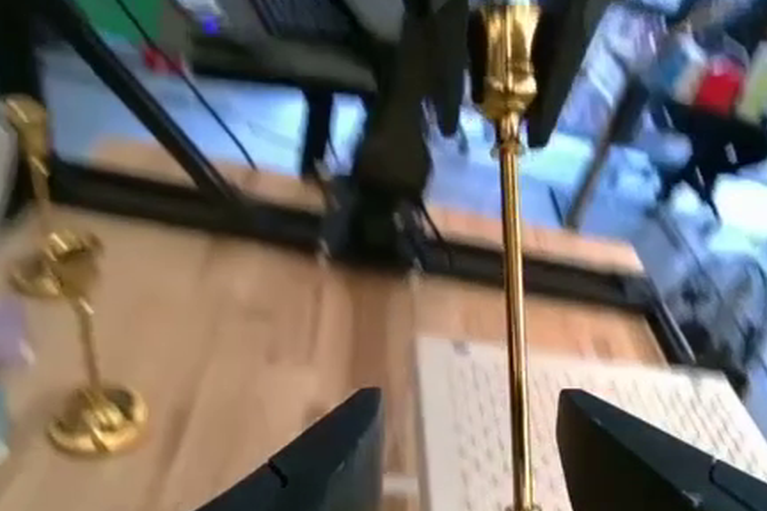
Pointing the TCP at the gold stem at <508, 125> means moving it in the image up.
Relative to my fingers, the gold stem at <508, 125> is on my right.
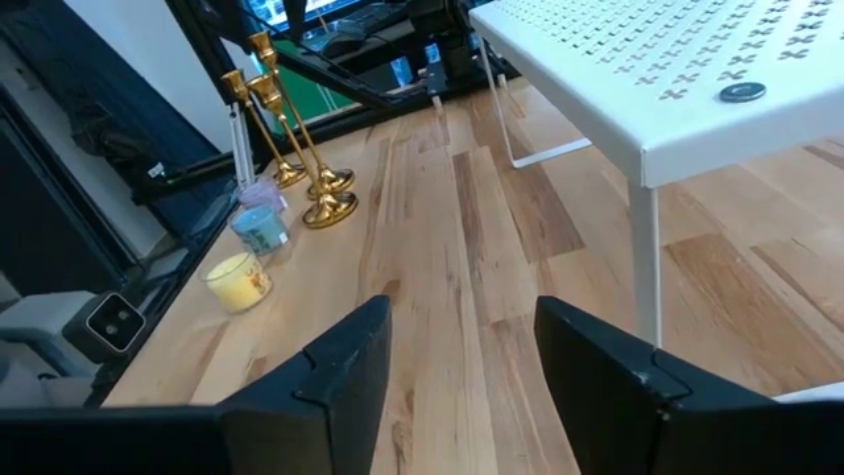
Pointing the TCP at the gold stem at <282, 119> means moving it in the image up.
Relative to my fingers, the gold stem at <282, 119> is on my left.
